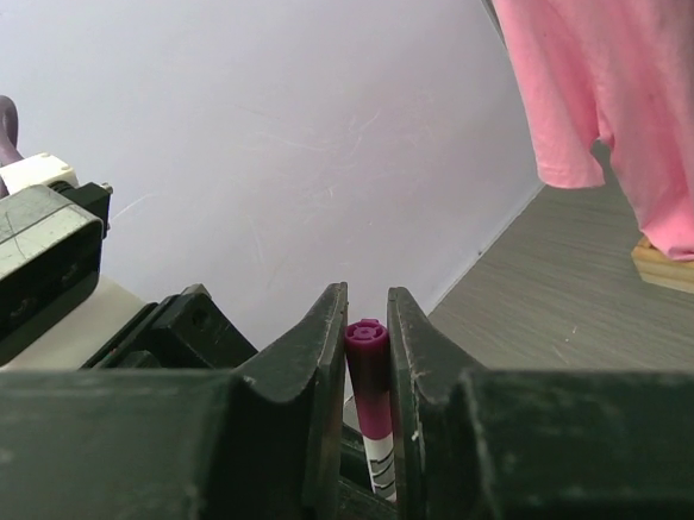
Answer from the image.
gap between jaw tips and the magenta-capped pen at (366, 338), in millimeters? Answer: Something like 28 mm.
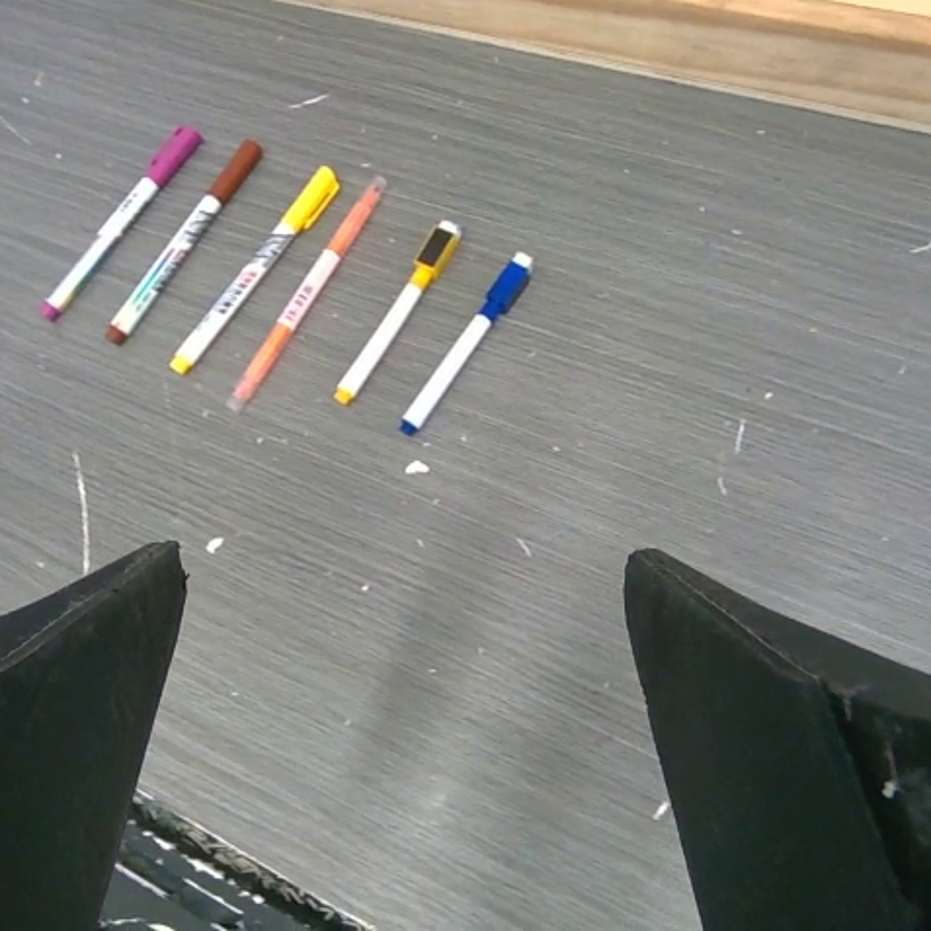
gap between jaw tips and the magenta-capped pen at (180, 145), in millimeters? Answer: Something like 388 mm.
